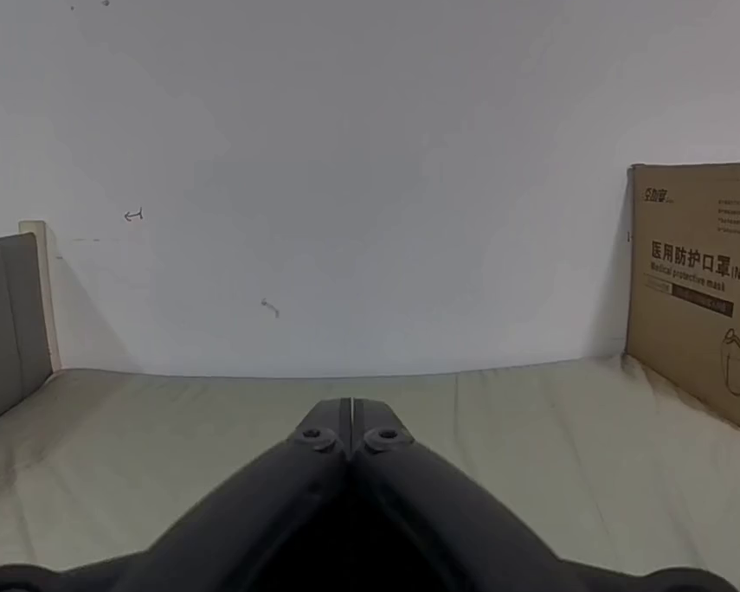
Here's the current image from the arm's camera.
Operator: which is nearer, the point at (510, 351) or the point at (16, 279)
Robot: the point at (16, 279)
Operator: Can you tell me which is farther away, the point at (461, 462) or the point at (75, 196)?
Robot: the point at (75, 196)
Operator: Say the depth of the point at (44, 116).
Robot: 1006 millimeters
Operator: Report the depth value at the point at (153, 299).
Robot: 1134 millimeters
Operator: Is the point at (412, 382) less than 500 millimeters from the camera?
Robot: nope
